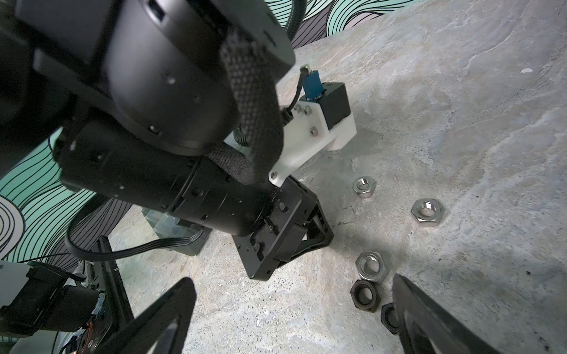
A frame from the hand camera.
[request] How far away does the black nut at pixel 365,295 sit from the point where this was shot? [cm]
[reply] Its depth is about 17 cm.
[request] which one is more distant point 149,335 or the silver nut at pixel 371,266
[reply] The silver nut at pixel 371,266 is farther.
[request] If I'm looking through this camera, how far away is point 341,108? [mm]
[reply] Maybe 162 mm.
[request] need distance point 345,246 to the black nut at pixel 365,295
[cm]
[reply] Roughly 5 cm.
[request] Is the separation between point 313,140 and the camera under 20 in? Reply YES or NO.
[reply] YES
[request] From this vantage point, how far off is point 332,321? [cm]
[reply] About 18 cm from the camera.
